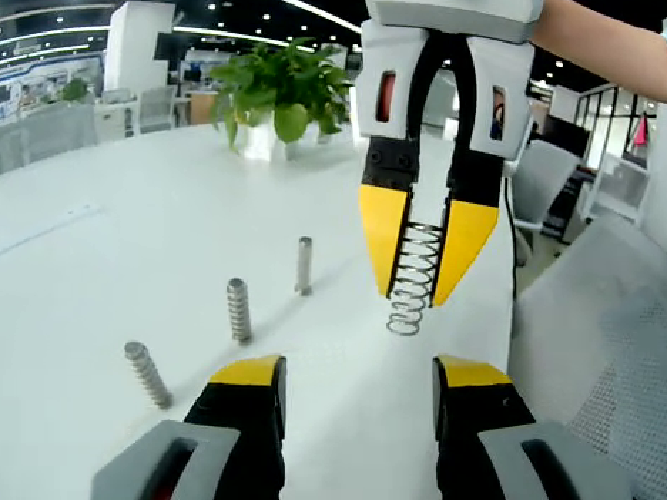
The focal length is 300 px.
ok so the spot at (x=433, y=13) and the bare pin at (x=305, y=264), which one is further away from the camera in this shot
the bare pin at (x=305, y=264)
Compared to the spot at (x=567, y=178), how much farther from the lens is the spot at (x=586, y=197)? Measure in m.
roughly 0.623 m
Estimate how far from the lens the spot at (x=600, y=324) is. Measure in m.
roughly 0.174 m
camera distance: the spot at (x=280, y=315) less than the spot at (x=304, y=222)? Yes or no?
yes
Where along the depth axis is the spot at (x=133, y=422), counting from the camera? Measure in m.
roughly 0.142 m
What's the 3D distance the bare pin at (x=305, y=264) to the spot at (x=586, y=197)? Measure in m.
roughly 2.337 m
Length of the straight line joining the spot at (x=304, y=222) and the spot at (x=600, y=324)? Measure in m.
roughly 0.377 m
